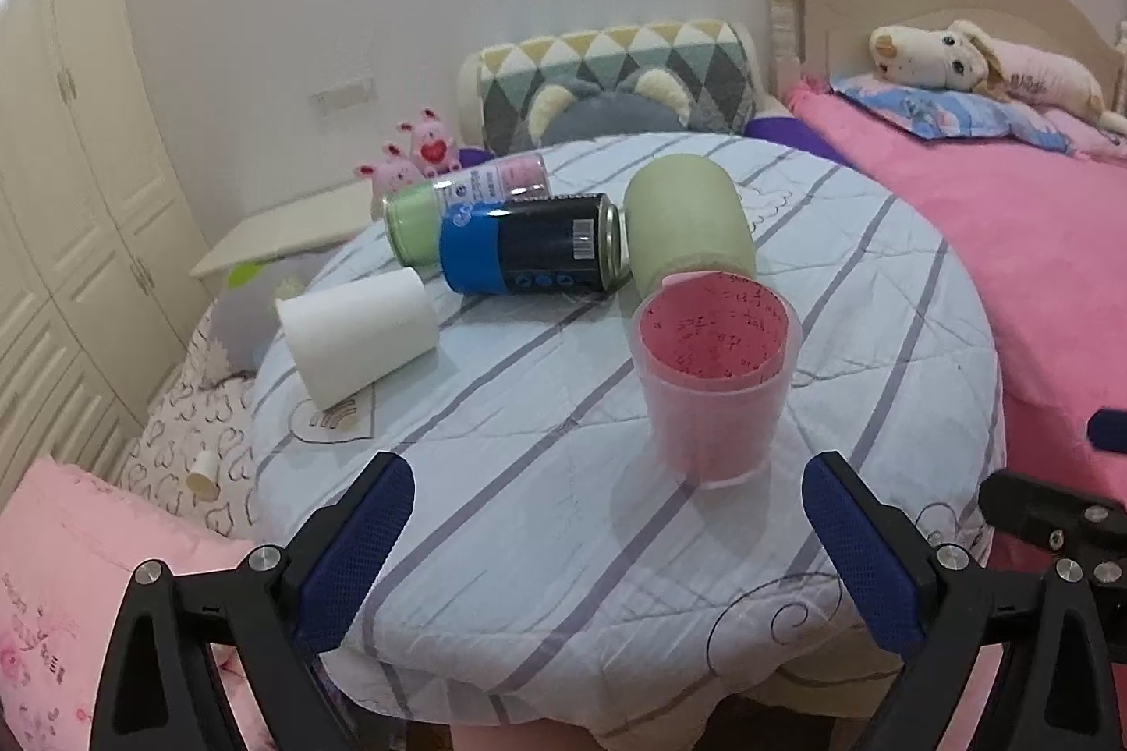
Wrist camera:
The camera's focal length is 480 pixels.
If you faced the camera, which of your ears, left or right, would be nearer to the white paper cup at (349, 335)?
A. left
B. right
B

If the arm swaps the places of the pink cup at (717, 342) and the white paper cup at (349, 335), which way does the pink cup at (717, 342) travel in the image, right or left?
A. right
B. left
B

